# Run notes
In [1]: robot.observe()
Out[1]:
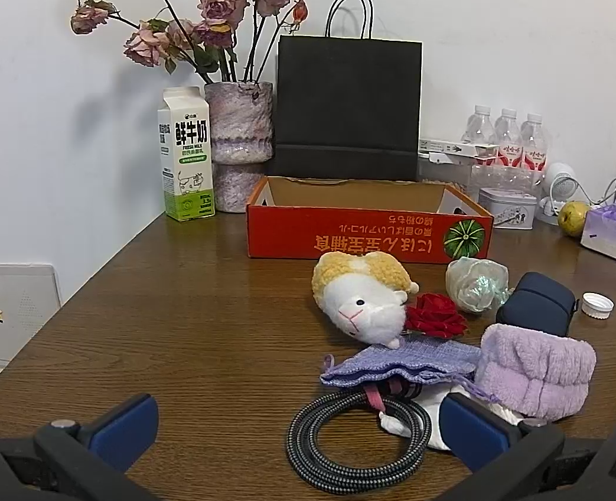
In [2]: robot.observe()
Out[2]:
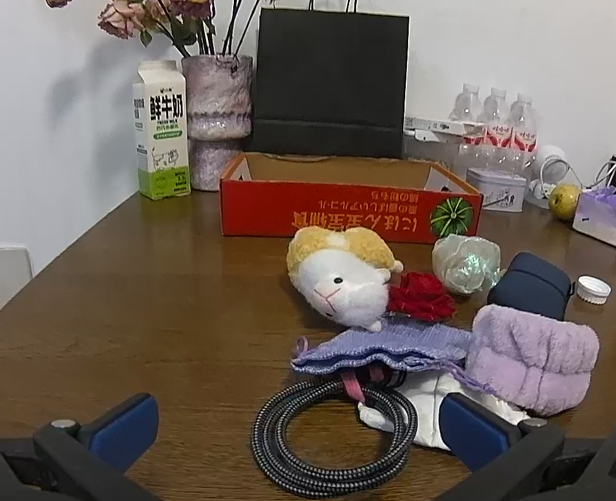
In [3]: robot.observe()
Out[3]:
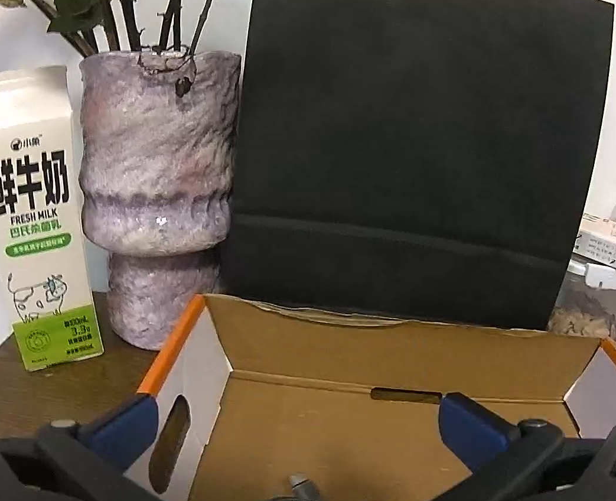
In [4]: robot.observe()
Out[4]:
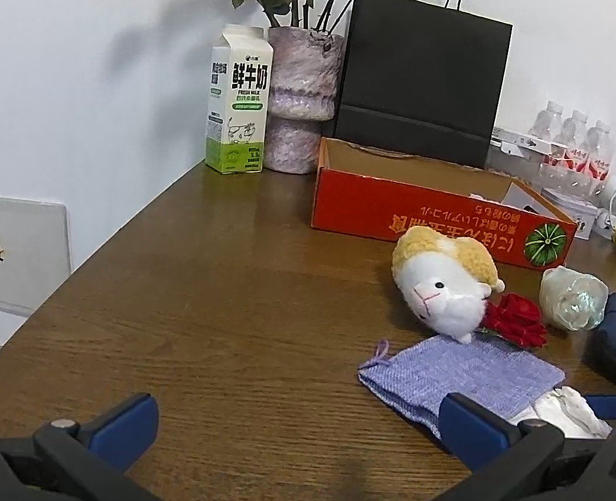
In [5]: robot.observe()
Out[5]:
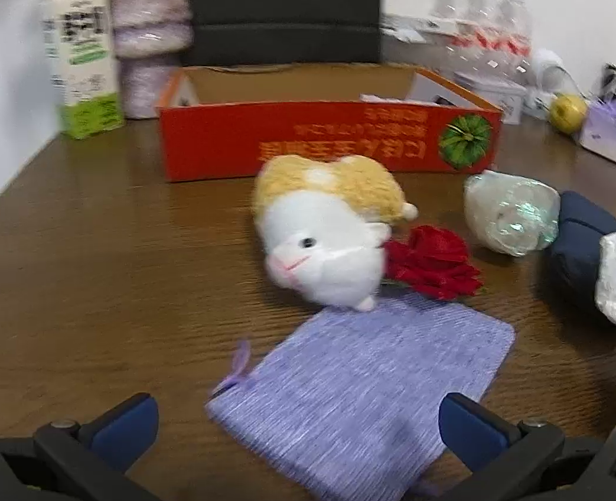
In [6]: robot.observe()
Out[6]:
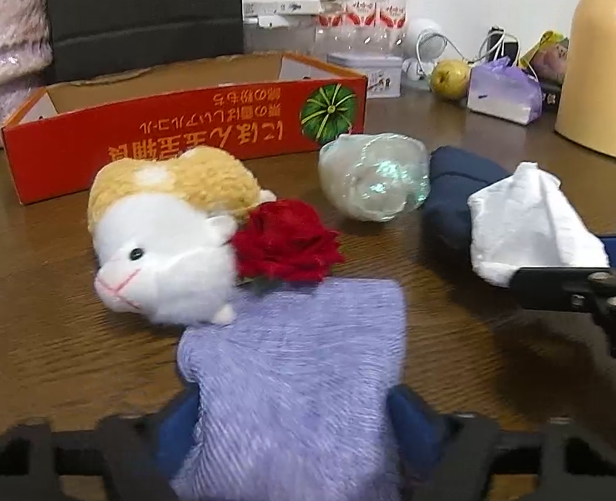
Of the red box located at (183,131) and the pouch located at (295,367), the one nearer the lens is the pouch.
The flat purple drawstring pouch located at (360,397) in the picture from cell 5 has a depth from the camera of 187 millimetres.
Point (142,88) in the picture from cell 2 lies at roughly 642 millimetres from the camera.
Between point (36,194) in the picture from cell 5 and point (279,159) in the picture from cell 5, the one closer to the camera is point (279,159) in the picture from cell 5.
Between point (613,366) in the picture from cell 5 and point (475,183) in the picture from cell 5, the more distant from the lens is point (475,183) in the picture from cell 5.
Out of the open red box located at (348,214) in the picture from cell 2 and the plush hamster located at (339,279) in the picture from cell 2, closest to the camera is the plush hamster.
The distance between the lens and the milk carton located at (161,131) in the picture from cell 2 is 675 millimetres.
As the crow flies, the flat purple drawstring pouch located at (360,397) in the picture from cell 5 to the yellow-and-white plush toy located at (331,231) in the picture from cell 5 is 84 millimetres.
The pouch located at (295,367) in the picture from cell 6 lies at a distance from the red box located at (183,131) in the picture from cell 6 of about 259 millimetres.
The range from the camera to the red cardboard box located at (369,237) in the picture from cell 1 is 563 millimetres.
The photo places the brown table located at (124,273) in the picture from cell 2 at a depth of 432 millimetres.
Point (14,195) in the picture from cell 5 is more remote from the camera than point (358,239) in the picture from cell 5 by 161 millimetres.
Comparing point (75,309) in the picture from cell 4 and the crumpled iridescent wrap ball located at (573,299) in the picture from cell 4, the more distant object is the crumpled iridescent wrap ball located at (573,299) in the picture from cell 4.
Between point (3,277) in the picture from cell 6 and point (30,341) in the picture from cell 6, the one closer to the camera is point (30,341) in the picture from cell 6.
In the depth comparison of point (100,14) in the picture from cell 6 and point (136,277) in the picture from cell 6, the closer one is point (136,277) in the picture from cell 6.
